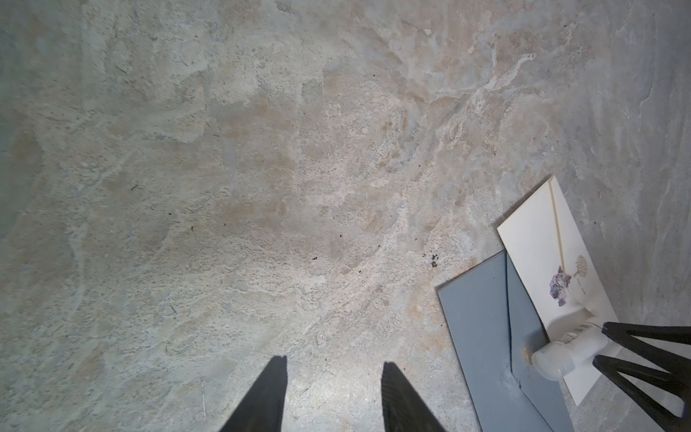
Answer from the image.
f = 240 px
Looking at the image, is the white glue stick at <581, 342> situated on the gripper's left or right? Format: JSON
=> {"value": "right"}
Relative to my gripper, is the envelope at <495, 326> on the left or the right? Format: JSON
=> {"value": "right"}
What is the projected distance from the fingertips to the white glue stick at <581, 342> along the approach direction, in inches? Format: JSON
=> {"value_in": 4}
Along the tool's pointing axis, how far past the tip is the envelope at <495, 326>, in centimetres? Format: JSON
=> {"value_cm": 11}
